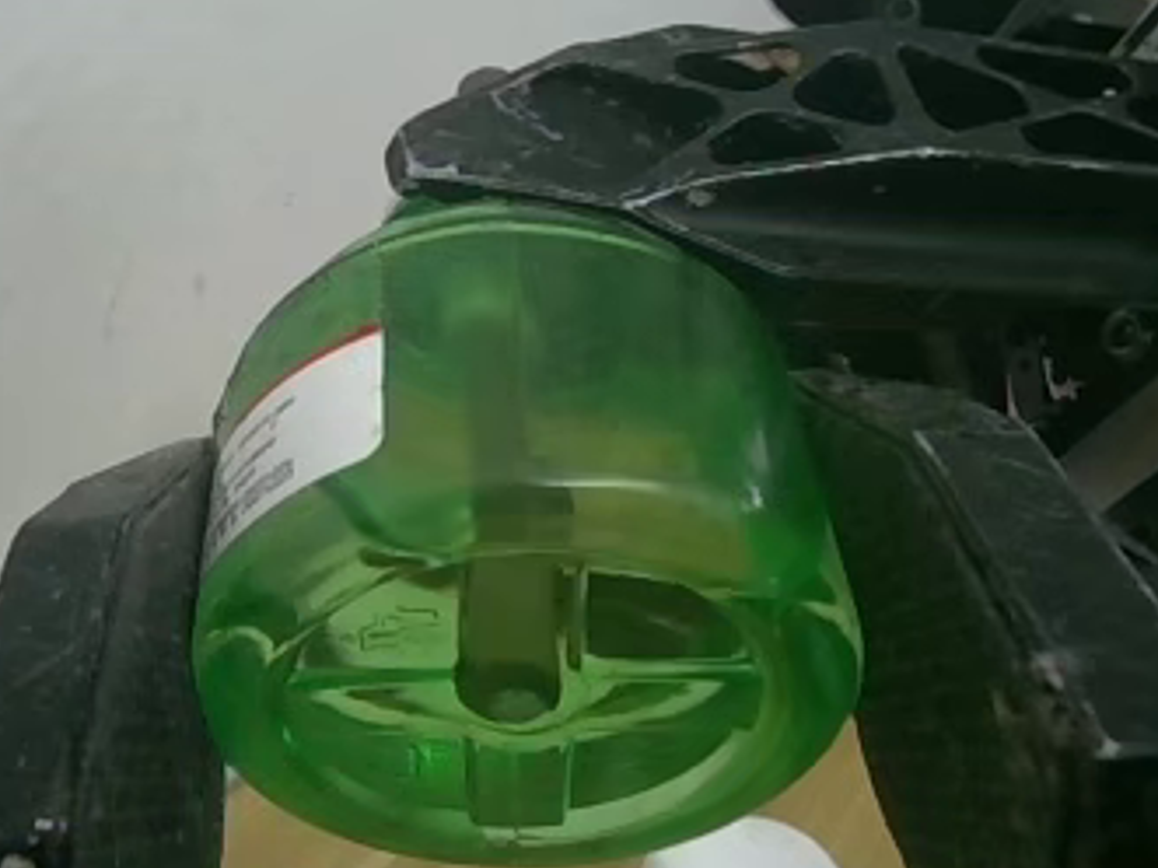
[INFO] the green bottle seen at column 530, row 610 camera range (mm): 82
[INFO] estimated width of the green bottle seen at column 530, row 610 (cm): 3.7
